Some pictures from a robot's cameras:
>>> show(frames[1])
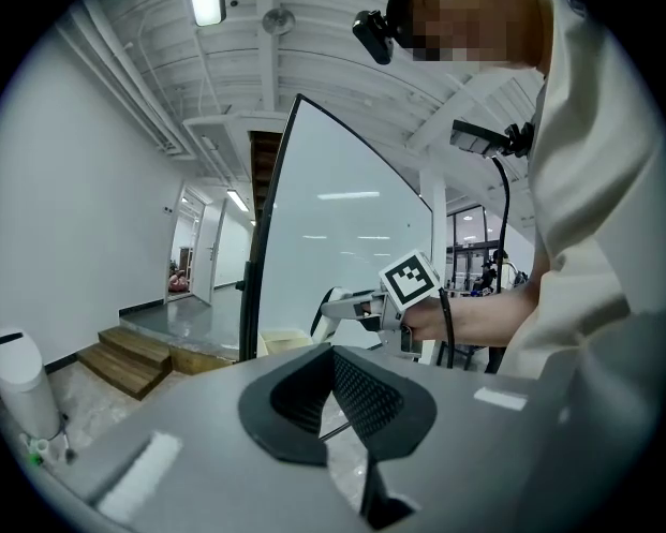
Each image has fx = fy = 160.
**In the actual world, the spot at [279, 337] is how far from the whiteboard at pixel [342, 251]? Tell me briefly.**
Straight line: 1.0 feet.

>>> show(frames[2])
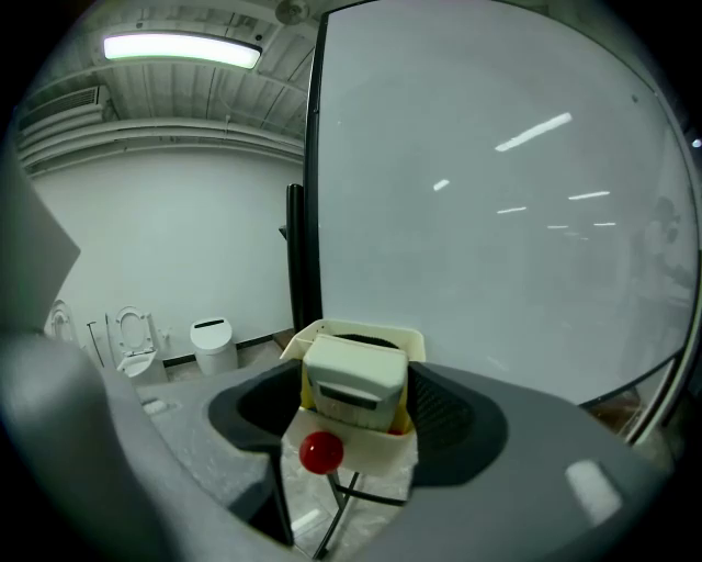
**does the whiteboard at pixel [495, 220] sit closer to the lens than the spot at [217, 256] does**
Yep

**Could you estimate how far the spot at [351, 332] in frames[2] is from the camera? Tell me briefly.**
Depth: 0.6 feet.

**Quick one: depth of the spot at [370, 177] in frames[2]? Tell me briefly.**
Roughly 0.5 feet from the viewpoint.

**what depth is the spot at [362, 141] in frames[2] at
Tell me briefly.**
About 0.5 feet from the camera.

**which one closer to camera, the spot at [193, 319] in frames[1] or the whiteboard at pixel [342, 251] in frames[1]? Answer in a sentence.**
The whiteboard at pixel [342, 251] in frames[1] is in front.

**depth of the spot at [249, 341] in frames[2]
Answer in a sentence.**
That's 6.1 feet.

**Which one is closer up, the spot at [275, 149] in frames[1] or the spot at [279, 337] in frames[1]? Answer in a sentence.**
The spot at [279, 337] in frames[1] is closest.

